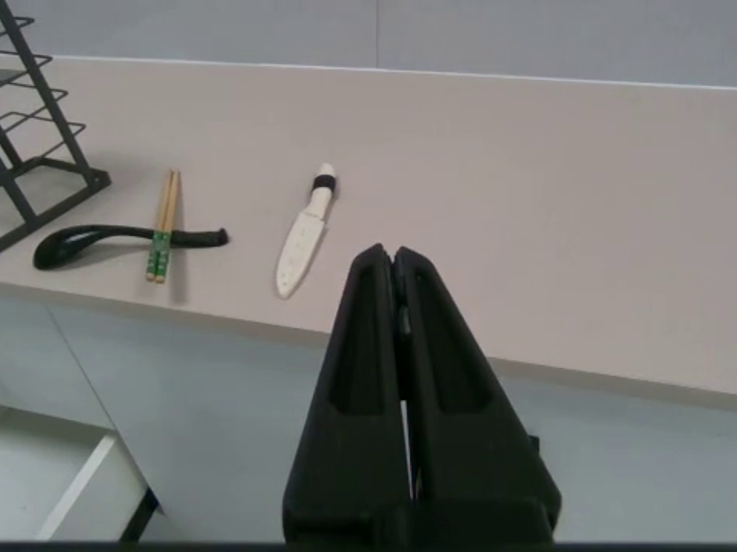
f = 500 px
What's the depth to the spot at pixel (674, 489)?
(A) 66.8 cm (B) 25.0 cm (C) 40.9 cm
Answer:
(C)
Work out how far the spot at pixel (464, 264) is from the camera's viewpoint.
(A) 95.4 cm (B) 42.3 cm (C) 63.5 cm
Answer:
(B)
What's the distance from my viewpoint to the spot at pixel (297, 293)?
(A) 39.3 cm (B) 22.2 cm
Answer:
(A)
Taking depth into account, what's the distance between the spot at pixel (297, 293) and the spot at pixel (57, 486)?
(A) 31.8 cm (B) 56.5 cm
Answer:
(B)
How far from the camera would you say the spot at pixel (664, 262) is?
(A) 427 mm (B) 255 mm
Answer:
(A)
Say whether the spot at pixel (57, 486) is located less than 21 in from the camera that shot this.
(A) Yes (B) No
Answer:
(B)
